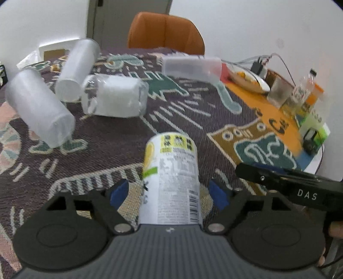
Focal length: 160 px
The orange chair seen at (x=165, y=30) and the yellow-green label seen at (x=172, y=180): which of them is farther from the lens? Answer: The orange chair
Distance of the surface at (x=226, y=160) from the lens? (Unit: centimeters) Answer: 24.6 cm
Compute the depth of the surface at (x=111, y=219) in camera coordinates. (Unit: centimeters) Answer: 6.4 cm
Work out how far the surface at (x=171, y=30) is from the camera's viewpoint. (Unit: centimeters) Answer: 74.1 cm
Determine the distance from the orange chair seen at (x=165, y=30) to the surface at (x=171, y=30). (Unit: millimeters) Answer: 37 mm
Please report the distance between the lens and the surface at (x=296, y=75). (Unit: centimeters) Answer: 58.6 cm
